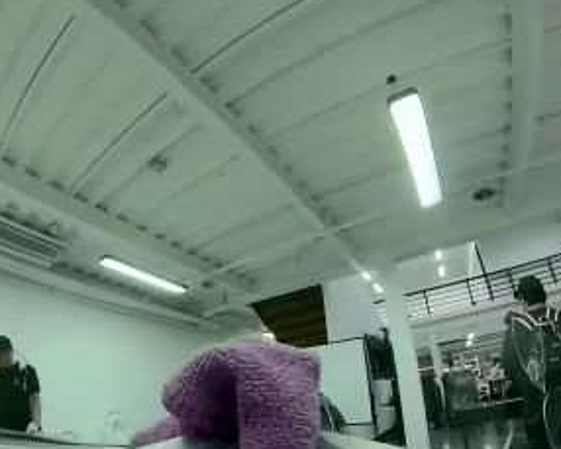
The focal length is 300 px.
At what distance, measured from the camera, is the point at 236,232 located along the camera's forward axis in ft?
10.547

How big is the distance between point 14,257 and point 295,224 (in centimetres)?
320.3

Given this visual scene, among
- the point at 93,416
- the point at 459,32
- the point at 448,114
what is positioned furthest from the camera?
the point at 93,416

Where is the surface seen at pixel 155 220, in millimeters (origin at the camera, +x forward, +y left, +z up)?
(2930, 1265, 65)

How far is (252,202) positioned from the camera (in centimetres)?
280.5

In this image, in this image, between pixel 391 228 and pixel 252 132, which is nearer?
pixel 252 132

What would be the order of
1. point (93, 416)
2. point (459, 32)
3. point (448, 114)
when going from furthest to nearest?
point (93, 416), point (448, 114), point (459, 32)

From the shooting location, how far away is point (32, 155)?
198.6 centimetres

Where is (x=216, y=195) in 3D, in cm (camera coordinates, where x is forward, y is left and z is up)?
(267.7, 57.2, 27.2)

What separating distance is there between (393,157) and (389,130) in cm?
31.4

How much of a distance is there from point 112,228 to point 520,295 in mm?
3548

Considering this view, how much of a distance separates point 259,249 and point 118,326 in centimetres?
241.2

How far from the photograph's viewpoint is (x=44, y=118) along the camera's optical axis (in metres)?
1.752

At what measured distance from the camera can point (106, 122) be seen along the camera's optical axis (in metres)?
1.893

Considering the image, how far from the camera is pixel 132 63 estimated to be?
5.186ft

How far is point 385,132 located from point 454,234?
172.5 cm

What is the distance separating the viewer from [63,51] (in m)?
1.427

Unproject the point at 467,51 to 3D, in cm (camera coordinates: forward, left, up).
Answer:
(158.6, -112.7, 110.7)

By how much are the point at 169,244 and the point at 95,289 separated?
1308mm

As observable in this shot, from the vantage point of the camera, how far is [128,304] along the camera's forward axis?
3.822 m

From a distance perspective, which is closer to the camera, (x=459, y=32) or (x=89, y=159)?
(x=459, y=32)

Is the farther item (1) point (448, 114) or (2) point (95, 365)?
(2) point (95, 365)

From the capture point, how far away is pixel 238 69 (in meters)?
1.712
